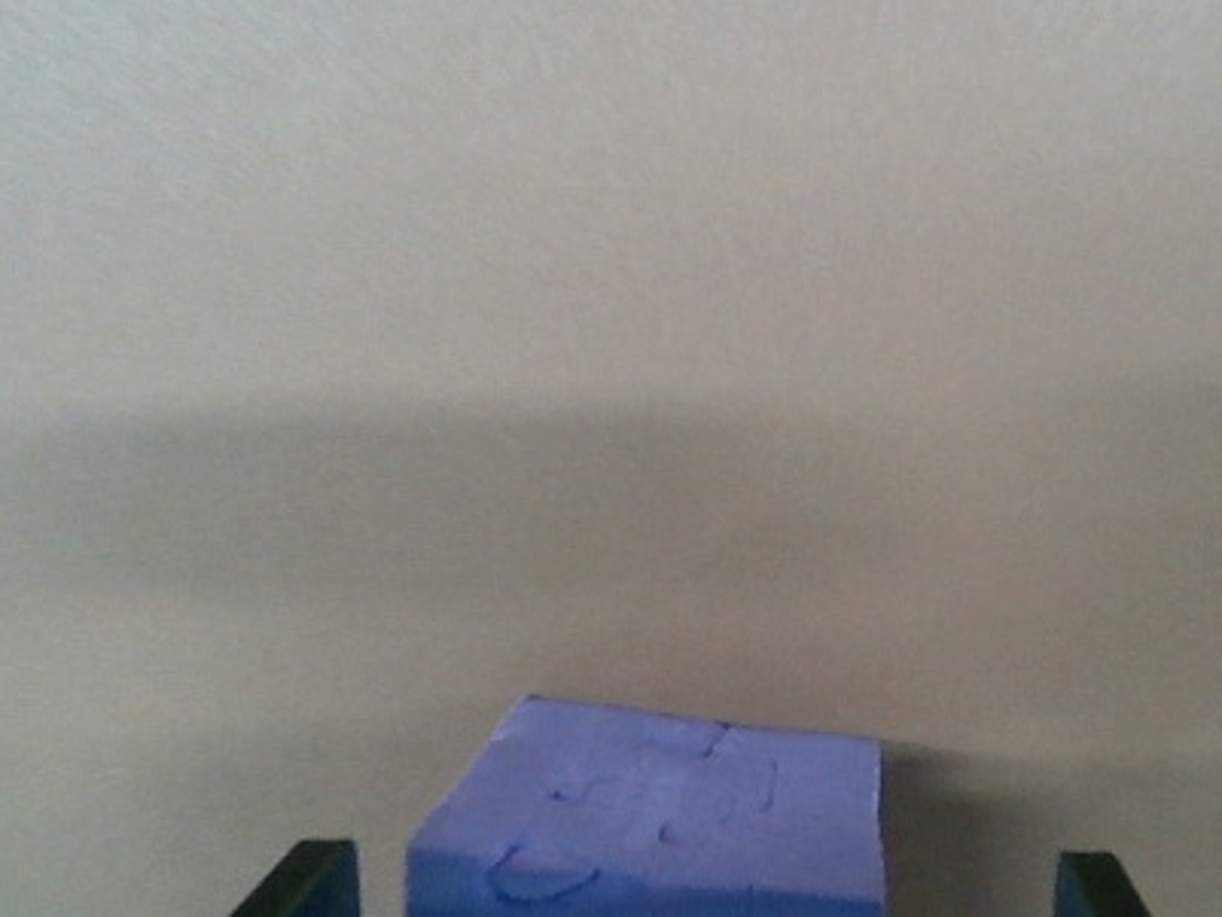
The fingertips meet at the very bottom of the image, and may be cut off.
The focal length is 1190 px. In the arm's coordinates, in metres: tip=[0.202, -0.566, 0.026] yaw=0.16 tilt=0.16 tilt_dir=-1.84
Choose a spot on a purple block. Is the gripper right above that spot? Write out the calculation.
Purple block: at (647, 891)
Going straight down, the gripper lands at: (709, 909)
Offset right in the picture ≈ -0.004 m
Offset up in the picture ≈ 0.018 m
Picture right, in the arm's axes = (cos(yaw), sin(yaw)) = (cos(0.16), sin(0.16)) = (0.987, 0.159)
Picture up, in the arm's axes = (-sin(yaw), cos(yaw)) = (-0.159, 0.987)
Move = offset right × picture right + offset up × picture up = -0.004 × (0.987, 0.159) + 0.018 × (-0.159, 0.987) = (-0.007, 0.017) m
Target = tip + move = (0.202, -0.566) + (-0.007, 0.017) = (0.195, -0.549) m
Distance to move = √((-0.007)² + 0.017²) = 0.018 m
Lined up (within 0.02 m)? 0.018 < 0.02, so yes
